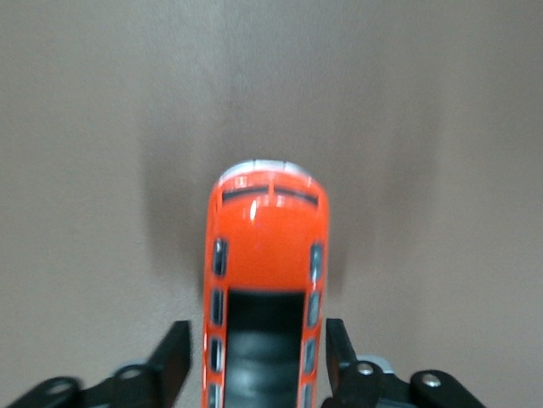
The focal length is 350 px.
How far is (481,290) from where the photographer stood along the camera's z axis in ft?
0.571

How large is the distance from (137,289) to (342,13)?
0.160m

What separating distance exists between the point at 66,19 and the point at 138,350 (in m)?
0.154

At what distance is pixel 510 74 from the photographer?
163 millimetres

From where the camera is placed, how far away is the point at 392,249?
6.68 inches

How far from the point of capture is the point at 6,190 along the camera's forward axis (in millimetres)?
159

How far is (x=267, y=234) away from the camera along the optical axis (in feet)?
0.406

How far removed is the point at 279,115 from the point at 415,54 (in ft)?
0.230

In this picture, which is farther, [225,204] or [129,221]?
[129,221]

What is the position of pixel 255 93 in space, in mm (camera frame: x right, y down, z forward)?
(-7, -50, 159)

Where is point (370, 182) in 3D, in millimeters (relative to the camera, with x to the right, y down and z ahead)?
(48, -10, 166)

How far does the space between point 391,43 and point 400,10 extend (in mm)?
15

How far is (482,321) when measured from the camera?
0.176 meters

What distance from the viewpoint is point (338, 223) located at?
6.59 inches

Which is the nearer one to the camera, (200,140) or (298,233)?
(298,233)

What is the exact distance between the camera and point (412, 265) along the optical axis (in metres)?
0.171

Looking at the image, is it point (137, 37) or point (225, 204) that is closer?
point (225, 204)

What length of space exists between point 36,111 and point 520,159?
0.748ft

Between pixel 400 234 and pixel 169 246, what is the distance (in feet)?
0.365

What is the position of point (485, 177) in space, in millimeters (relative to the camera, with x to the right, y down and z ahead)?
(105, -13, 168)

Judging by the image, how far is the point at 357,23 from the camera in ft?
0.516
